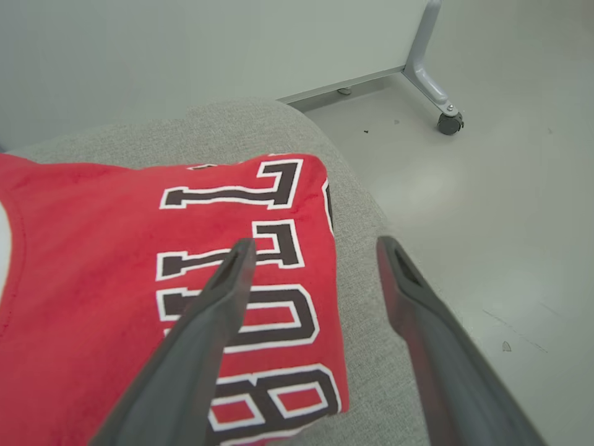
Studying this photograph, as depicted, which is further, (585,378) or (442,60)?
(442,60)

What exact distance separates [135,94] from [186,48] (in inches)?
5.07

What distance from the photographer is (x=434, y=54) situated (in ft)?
2.751

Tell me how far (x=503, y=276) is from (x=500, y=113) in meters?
0.457

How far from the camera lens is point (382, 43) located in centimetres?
69.3

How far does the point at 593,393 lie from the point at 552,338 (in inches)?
3.93

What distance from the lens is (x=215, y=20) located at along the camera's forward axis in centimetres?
50.1

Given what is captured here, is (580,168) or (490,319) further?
(580,168)

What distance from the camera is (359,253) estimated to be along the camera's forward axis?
0.209 metres

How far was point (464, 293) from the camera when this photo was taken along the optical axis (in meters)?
0.526

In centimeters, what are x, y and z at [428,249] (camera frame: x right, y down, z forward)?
(24.5, 5.0, 56.1)

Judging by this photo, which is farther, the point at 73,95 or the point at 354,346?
the point at 73,95

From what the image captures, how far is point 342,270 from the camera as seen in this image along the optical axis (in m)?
0.199

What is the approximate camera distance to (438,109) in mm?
748

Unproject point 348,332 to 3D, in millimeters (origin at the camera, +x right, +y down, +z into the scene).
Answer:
(30, 64, 178)

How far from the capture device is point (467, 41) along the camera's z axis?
89.4 centimetres

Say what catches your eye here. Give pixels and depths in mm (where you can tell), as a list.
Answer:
- garment (68, 272)
- wheeled metal leg (434, 93): 707 mm

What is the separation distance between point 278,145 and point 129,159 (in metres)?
0.115
